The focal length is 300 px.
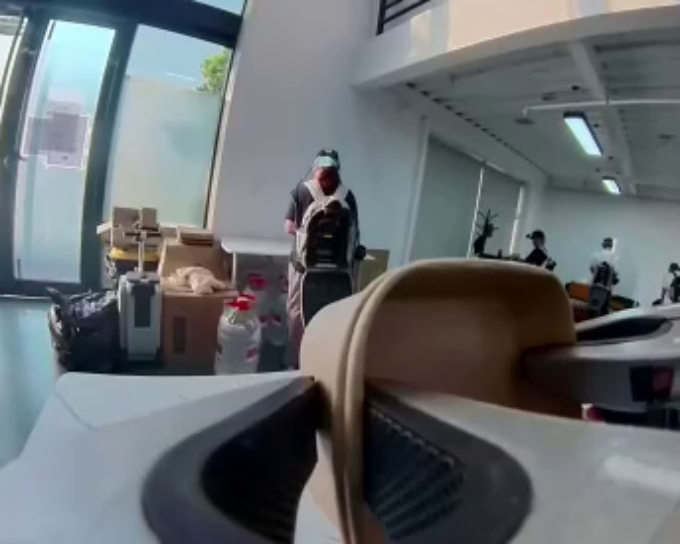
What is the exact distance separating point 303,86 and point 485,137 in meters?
2.85

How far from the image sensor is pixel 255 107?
211.8 centimetres

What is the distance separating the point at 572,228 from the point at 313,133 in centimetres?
507.4

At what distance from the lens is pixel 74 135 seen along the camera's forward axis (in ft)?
5.32

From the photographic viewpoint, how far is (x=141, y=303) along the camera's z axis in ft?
4.56

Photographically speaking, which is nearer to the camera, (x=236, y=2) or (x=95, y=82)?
(x=95, y=82)

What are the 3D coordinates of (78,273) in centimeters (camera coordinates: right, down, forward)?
(-210.2, 7.7, 192.8)

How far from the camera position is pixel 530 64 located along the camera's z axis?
5.915 feet

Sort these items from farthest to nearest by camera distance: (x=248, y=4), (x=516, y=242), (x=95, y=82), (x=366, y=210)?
(x=516, y=242) > (x=366, y=210) > (x=248, y=4) > (x=95, y=82)

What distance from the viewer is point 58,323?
1.19 m

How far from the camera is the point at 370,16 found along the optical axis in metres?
2.35

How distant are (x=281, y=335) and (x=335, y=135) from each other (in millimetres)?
1811

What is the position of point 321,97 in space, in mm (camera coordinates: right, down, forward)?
(-158, -1552, 2377)

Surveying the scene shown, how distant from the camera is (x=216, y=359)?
5.338 ft

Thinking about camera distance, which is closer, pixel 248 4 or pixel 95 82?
pixel 95 82

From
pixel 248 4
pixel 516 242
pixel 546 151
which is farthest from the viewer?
pixel 516 242

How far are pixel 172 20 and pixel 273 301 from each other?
2426 mm

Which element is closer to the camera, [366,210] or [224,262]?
[224,262]

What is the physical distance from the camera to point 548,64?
1.72 m

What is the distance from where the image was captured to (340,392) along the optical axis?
0.302ft

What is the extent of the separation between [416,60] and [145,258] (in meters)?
2.46

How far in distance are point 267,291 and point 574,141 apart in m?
4.08

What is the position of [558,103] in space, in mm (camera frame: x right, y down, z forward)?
(2176, -1573, 2278)
